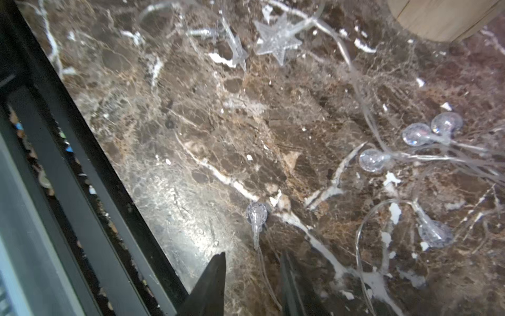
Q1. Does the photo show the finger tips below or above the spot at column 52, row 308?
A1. above

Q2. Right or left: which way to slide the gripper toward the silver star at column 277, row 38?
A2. right

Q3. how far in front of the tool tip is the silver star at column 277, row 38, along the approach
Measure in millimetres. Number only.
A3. 145

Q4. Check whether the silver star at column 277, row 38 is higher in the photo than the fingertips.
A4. yes

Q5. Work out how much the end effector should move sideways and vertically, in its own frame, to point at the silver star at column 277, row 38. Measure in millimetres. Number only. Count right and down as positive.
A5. [26, -112]

